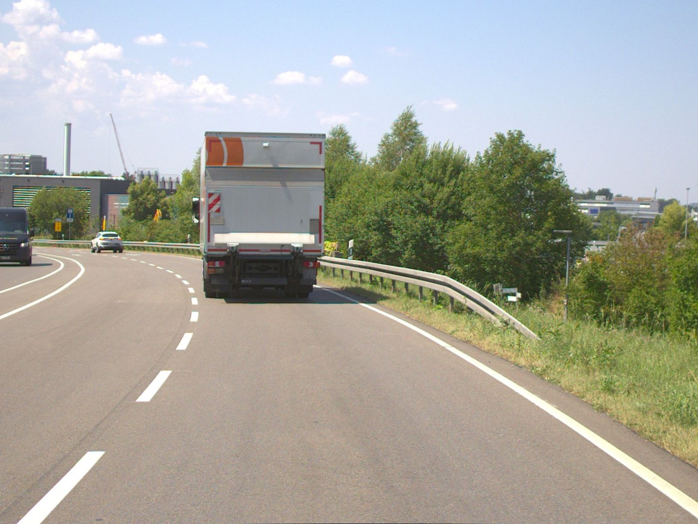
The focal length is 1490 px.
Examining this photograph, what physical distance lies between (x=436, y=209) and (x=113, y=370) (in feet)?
197

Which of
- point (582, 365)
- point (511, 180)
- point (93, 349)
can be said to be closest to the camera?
point (582, 365)

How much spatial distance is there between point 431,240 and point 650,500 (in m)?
66.8

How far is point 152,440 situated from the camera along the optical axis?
11248 mm

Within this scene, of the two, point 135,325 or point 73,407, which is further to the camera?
point 135,325

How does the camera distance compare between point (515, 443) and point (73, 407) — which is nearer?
point (515, 443)

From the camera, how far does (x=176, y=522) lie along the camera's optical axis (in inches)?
315

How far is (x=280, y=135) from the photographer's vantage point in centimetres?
3092

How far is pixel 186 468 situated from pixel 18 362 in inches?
323

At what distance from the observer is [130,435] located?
11.4m

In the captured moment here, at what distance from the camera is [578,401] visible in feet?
46.3

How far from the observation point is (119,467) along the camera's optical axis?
9.98 meters

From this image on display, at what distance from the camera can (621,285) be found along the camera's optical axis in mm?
52843

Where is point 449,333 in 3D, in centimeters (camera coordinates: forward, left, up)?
(2356, -159, -113)

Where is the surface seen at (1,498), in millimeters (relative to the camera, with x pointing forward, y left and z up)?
(8607, 1994, -1350)

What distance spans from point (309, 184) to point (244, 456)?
68.0ft

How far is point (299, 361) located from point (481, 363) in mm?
2211

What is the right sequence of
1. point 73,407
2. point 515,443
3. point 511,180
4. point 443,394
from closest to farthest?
point 515,443, point 73,407, point 443,394, point 511,180

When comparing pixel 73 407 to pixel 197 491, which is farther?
pixel 73 407

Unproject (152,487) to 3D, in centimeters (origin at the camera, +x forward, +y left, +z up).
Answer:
(916, 120, -137)

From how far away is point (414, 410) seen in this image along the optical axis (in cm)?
1318

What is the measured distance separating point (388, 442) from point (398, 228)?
218 feet

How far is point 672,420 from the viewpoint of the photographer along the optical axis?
1228 centimetres
